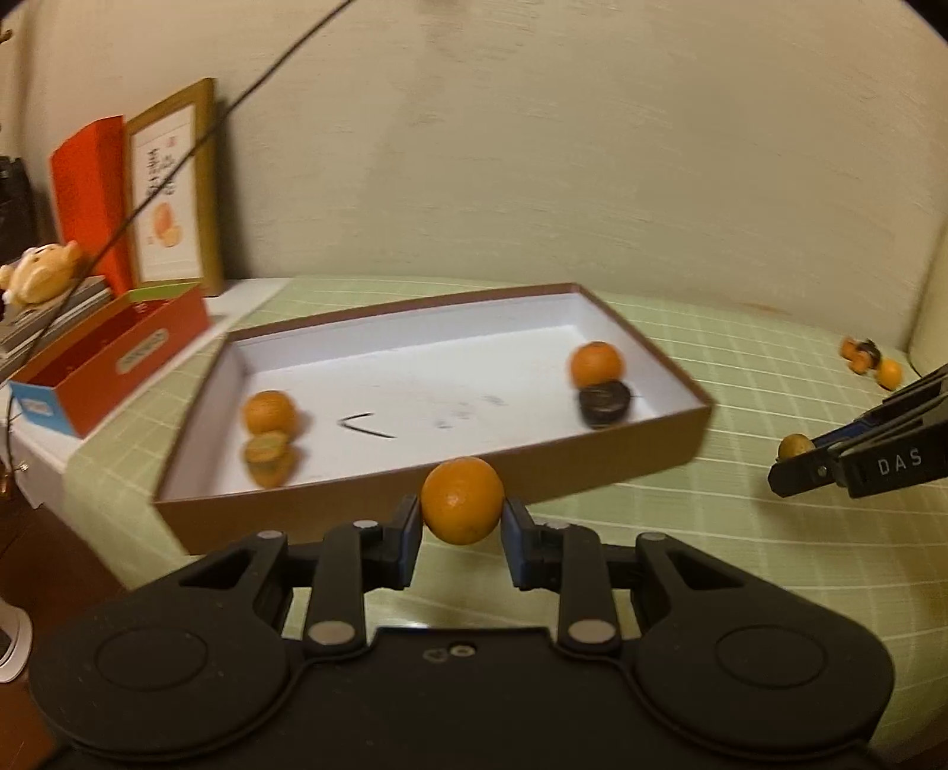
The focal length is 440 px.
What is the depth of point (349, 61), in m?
0.42
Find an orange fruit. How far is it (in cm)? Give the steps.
Pixel: (462, 496)
Edges: (462, 458), (462, 544)
Span in pixels = 544 - 458 = 86 px
Actual span ≈ 3.0 cm
Distance = focal length × actual span / span in pixels = 440 × 3.0 / 86 = 15.3 cm
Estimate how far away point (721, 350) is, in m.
0.38
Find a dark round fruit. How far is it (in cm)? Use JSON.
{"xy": [604, 404], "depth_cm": 27.7}
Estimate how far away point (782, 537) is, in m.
0.20
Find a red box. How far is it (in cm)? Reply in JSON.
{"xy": [126, 349], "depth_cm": 35.2}
